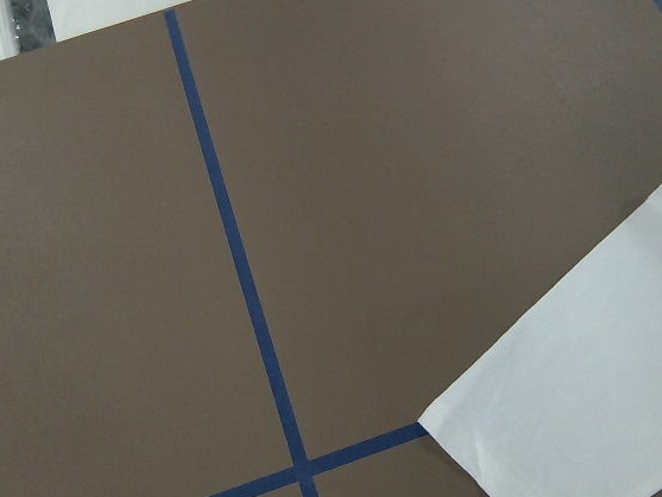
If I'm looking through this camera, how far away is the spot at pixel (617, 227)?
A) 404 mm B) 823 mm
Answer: A) 404 mm
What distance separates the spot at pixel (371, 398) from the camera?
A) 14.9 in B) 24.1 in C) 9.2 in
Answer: A) 14.9 in
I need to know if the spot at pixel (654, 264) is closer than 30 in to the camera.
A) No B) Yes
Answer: B) Yes
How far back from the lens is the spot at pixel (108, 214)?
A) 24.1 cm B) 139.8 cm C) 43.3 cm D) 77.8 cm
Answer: C) 43.3 cm
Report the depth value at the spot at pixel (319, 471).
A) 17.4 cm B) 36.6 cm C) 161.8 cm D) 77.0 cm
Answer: B) 36.6 cm
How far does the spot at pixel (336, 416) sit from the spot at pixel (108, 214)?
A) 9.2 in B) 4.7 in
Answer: A) 9.2 in
